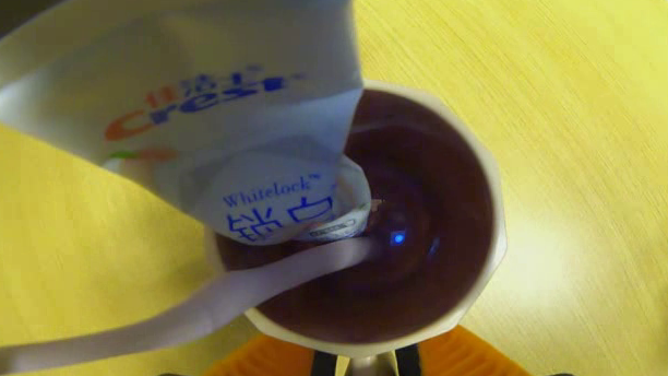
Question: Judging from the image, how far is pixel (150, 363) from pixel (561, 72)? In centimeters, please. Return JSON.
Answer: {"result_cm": 40.9}

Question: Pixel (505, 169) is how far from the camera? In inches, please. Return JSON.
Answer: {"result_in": 8.3}

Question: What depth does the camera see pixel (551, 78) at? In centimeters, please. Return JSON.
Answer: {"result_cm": 21.9}

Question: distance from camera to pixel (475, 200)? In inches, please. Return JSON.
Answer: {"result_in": 3.3}

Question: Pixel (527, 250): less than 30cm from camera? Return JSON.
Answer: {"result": true}

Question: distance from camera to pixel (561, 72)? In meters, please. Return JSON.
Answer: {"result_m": 0.219}

